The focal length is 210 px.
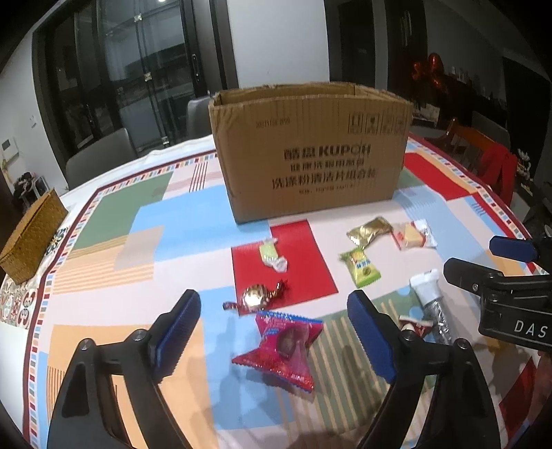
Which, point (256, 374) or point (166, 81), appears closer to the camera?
point (256, 374)

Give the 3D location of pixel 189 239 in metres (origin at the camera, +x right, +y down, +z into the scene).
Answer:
(-0.108, 0.006, 0.261)

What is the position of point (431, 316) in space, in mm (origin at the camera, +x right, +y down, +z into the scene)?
(151, 78, 151)

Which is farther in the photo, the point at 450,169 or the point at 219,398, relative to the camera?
the point at 450,169

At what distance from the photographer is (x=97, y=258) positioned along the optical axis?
9.97 inches

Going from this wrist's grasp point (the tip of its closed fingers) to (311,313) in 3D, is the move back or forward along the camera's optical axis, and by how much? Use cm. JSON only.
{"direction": "forward", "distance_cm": 5.0}

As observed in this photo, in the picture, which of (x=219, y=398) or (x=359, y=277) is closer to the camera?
(x=219, y=398)

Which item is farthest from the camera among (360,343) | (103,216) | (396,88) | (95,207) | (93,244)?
(396,88)

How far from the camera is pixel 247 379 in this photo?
14.2 centimetres

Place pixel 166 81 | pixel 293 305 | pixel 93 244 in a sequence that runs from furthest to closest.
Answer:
pixel 166 81 → pixel 93 244 → pixel 293 305

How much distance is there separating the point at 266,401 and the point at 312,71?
150.1 cm

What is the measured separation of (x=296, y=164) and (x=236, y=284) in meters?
0.141

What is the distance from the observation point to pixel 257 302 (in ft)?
0.585

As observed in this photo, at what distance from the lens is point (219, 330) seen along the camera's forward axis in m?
0.175

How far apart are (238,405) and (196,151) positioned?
542 mm

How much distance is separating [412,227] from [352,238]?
0.085m

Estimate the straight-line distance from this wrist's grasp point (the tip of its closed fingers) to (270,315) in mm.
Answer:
51

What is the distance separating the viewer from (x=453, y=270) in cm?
10.7

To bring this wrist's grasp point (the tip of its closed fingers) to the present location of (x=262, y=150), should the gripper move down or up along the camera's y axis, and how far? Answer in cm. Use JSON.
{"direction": "up", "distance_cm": 12.0}

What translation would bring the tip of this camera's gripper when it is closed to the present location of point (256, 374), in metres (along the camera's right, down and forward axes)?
(-0.014, 0.078, 0.015)

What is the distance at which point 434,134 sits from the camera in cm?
175.9

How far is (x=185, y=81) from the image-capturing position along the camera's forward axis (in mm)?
1030

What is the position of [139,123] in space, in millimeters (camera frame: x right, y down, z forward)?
(-955, -795, 1140)

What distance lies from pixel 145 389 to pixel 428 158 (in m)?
0.584

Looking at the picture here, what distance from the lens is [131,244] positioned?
26.9cm

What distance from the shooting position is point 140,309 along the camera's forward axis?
192mm

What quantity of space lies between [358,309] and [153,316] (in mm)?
197
